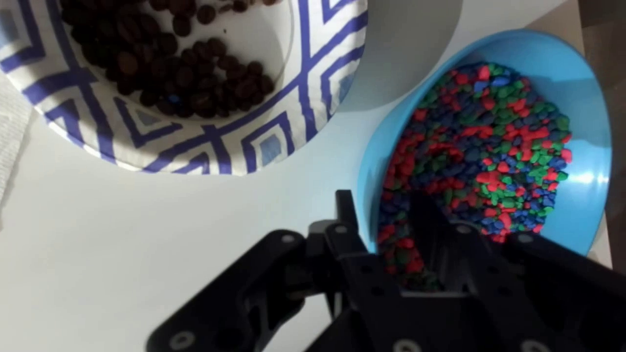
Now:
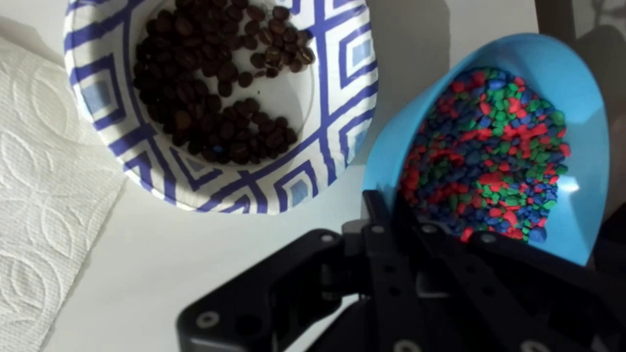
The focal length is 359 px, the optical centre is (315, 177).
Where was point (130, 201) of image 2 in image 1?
[40, 153]
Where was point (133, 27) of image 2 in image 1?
out of view
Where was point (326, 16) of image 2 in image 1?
out of view
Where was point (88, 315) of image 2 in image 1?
[12, 283]
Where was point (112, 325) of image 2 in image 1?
[44, 293]
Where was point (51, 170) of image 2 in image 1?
out of view
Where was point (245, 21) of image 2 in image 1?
out of view
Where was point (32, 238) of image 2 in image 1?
out of view
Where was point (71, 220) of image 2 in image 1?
out of view
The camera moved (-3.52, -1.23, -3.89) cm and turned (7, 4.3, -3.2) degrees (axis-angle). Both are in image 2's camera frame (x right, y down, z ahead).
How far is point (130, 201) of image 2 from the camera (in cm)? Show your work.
In image 1: (40, 153)
Lens distortion: small
Without the rotation = (40, 153) rotated by (-7, -4.3, 3.2) degrees = (-4, 180)
Shift in x = -4 - 130 = -134 px
Pixels from centre = -4 - 315 = -319 px
Depth = (focal length · move right - pixels from centre · move ahead) / shift = (359 · (-3.52) - (-319) · (-3.89)) / (-134) = (-1263.68 - 1240.91) / (-134) = -2504.59 / (-134) = 18.7 cm
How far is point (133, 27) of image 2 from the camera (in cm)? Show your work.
In image 1: out of view, so can't triangulate
Depth ≈ 16.7 cm
